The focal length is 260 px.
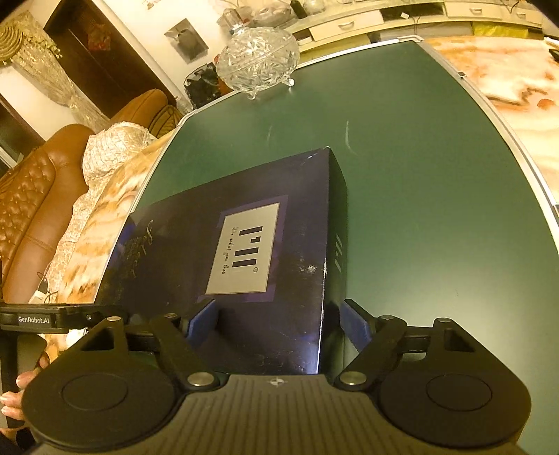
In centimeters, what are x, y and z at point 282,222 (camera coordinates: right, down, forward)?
(0.3, -1.1, 15.5)

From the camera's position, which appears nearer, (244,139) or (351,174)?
(351,174)

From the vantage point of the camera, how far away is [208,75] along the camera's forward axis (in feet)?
5.358

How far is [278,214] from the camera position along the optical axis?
6.29 inches

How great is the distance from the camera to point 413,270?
159mm

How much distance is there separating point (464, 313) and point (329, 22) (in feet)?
5.564

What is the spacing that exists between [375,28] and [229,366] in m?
1.756

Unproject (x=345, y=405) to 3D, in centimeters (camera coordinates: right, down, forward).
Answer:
(1.5, 3.6, 4.7)

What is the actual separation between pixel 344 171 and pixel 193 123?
1.410 feet

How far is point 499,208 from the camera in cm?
14.3

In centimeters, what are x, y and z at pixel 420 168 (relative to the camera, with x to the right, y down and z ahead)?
(12.4, -6.3, 19.6)

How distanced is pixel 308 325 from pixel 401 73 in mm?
361

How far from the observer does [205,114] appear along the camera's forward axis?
51.3cm

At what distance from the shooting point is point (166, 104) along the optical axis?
131.8cm

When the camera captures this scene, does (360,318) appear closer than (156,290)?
Yes

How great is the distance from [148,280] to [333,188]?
0.156m

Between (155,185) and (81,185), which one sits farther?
(81,185)

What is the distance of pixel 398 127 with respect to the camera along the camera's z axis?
23.2 cm

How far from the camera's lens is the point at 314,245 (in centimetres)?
13.8

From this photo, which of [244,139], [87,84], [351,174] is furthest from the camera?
[87,84]

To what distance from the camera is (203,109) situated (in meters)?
0.545

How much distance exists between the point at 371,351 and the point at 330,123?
0.919ft

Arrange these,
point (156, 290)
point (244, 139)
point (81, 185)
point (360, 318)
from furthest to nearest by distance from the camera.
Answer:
1. point (81, 185)
2. point (244, 139)
3. point (156, 290)
4. point (360, 318)
